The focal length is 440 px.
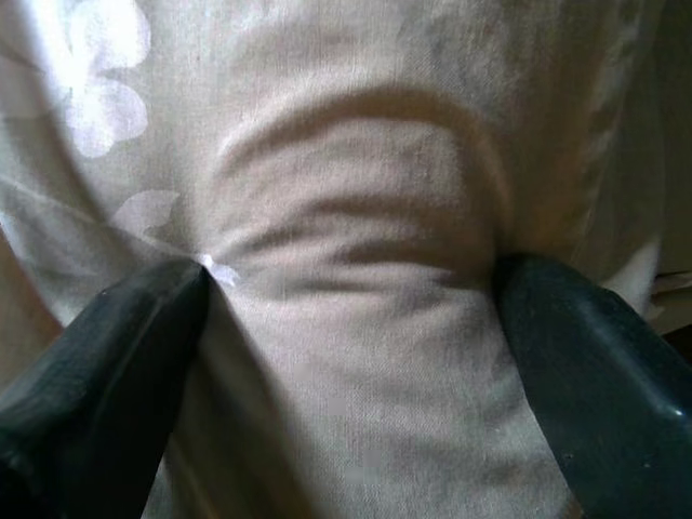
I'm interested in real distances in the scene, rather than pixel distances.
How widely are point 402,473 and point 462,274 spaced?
42 mm

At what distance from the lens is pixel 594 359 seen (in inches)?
2.64

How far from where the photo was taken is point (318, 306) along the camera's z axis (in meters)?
0.087

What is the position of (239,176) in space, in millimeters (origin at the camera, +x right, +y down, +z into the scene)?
(-21, -15, 84)

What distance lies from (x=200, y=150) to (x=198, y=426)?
58 millimetres

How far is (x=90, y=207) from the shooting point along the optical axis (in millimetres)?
91

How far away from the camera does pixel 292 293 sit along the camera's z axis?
0.290ft

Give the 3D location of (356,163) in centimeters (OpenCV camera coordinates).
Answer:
(0.2, -1.6, 7.7)

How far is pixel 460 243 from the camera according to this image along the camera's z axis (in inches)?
3.42

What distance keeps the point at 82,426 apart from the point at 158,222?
0.049 m

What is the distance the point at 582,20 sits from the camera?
8.0 cm

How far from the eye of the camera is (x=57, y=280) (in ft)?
0.311

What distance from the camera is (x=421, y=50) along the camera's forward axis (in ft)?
0.236

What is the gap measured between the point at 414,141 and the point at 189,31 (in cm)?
4.6

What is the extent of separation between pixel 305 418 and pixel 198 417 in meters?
0.024

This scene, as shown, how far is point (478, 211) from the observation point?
0.086 m

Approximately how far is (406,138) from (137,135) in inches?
2.15

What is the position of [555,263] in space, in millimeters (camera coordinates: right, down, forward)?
(42, 2, 86)
